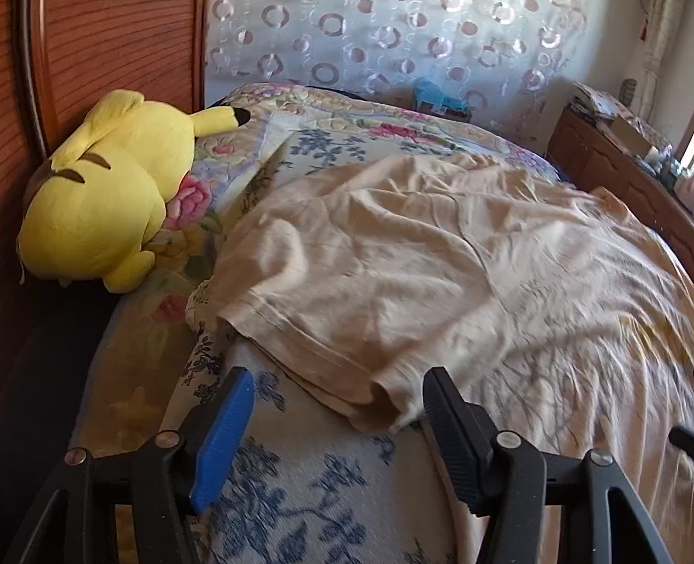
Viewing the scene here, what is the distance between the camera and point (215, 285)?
16.9cm

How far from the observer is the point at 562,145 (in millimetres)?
1735

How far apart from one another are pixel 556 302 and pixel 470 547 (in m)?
0.171

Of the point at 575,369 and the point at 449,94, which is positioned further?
the point at 449,94

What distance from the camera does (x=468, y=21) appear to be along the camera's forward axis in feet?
4.519

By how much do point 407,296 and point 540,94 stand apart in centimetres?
219.1

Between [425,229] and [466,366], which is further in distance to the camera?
[425,229]

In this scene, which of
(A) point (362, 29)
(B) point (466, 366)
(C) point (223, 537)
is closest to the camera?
(C) point (223, 537)

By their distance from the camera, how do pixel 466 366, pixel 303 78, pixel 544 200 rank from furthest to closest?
pixel 303 78
pixel 544 200
pixel 466 366

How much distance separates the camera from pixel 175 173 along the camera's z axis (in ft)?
1.585

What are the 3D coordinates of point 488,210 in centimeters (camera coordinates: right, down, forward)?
(11.4, -5.8, 25.1)

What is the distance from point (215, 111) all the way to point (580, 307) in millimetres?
660

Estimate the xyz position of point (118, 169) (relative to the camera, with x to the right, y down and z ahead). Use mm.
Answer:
(-327, -166, 386)

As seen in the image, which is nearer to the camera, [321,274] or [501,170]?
[321,274]

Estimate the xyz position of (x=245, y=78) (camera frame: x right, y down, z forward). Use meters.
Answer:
(-0.578, -1.190, 1.652)

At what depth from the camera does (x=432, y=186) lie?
0.257 metres

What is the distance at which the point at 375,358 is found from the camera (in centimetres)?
14.5

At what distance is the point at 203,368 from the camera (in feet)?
0.480

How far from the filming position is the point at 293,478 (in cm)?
11.7

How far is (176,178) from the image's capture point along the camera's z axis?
19.27 inches

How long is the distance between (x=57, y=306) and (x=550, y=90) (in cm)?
243.4

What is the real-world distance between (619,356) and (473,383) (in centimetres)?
14.3

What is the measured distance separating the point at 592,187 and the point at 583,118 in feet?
1.608
